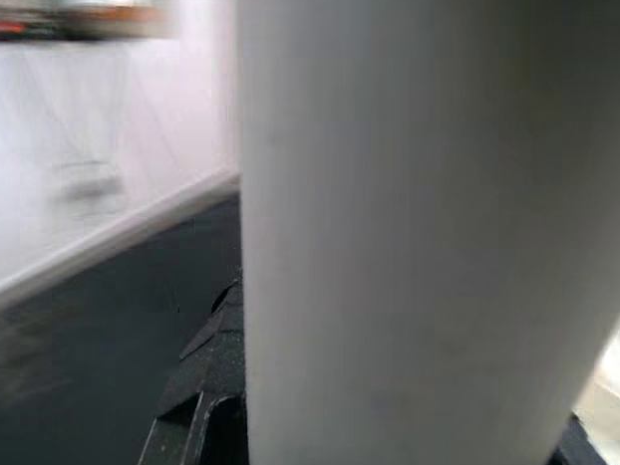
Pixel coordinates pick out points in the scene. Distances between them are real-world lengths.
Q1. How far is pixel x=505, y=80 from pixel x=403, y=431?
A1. 5.0 centimeters

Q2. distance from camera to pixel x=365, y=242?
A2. 5.0 centimeters

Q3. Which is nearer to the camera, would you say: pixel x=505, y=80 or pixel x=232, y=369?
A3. pixel x=505, y=80

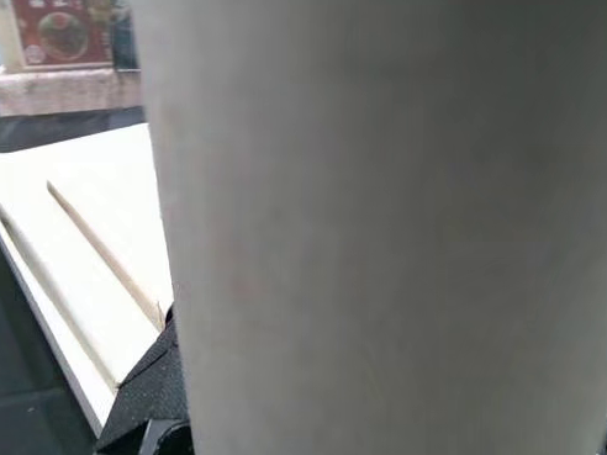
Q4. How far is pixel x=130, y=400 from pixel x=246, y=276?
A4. 3.3 centimeters

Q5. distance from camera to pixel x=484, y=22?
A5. 3.9 centimeters

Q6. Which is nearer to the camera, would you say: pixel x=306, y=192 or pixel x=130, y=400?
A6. pixel x=306, y=192

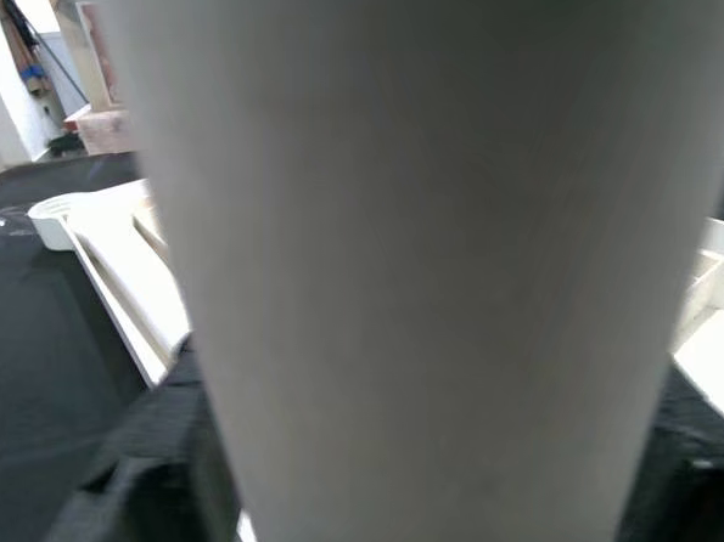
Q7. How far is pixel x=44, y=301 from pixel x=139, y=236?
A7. 8.4 centimeters

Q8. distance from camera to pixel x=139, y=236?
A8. 40.6 centimeters

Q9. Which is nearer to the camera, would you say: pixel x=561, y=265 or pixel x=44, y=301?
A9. pixel x=561, y=265

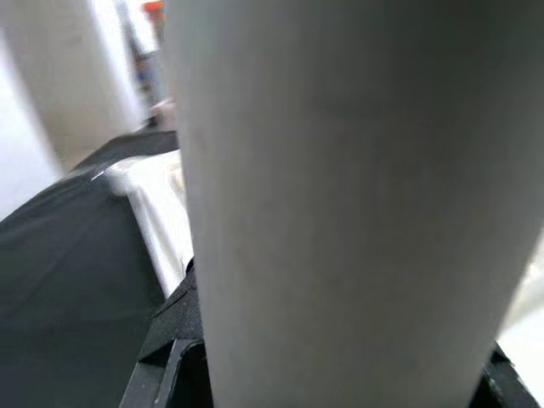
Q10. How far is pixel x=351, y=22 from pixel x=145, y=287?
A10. 33.7 centimeters

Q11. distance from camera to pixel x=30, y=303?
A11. 33.4 centimeters

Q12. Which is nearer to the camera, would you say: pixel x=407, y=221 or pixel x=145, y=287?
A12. pixel x=407, y=221

